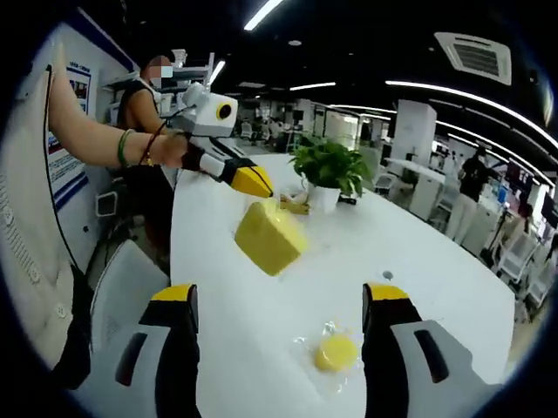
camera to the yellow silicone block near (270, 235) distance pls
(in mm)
220 millimetres
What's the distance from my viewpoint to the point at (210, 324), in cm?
32.3 centimetres
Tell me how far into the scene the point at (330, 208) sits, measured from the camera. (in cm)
83.7 centimetres
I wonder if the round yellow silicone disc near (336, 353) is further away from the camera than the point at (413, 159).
No
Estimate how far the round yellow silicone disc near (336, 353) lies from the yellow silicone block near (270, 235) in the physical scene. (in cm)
27.2 centimetres
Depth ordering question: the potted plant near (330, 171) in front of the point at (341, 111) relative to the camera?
Yes
